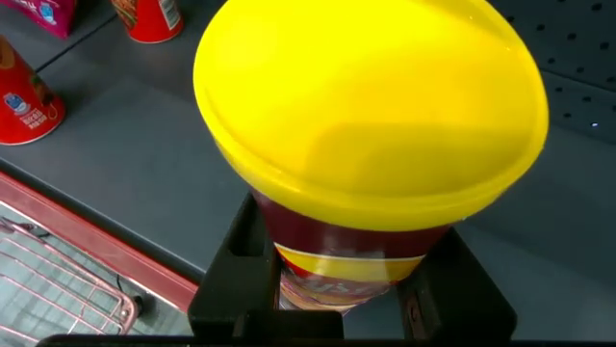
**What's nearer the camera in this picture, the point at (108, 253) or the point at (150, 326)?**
The point at (108, 253), I think.

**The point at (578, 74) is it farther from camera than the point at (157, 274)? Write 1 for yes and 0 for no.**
1

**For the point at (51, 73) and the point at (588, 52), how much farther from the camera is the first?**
It's 5.7 centimeters deeper.

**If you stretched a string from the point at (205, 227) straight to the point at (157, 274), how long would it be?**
About 4.9 centimeters apart.

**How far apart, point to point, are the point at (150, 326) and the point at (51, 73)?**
Best guess: 93.4 centimeters.

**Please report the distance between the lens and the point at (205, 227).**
25.4 centimeters.

